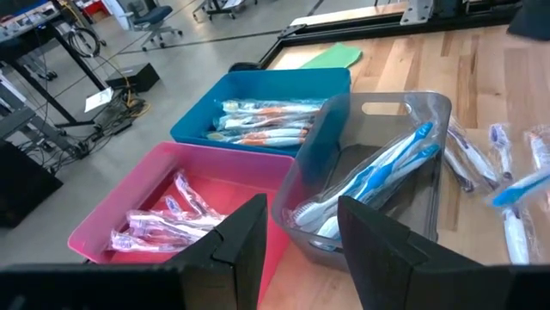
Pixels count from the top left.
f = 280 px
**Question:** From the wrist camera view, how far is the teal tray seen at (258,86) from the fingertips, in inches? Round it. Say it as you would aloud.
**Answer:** eighteen inches

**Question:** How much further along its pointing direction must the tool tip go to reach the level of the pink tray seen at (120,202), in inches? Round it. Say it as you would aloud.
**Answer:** ten inches

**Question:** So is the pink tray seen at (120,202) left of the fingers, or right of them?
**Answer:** left

